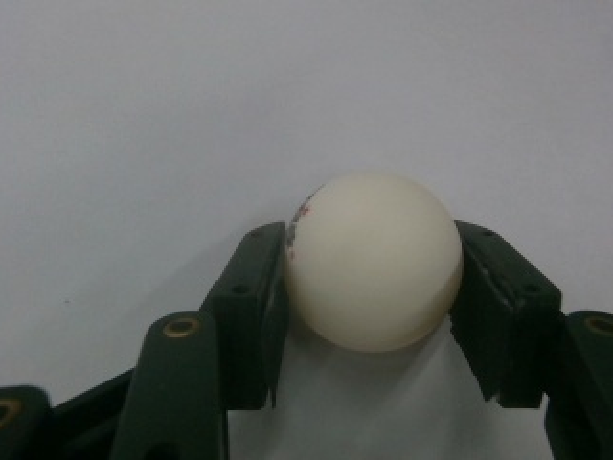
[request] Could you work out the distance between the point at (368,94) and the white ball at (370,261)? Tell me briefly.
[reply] approx 9.7 cm
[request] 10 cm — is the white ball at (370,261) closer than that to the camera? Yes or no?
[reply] Yes
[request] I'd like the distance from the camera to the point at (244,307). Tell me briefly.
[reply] I'd estimate 6.8 cm.
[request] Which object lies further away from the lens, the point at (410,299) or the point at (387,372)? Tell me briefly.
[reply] The point at (387,372), I'd say.
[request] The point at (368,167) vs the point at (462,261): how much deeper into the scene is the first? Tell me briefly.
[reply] Something like 5.1 cm.
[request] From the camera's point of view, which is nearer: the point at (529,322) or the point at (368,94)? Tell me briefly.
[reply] The nearer one is the point at (529,322).
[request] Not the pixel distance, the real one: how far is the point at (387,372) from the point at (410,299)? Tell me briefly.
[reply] My estimate is 4.2 cm.
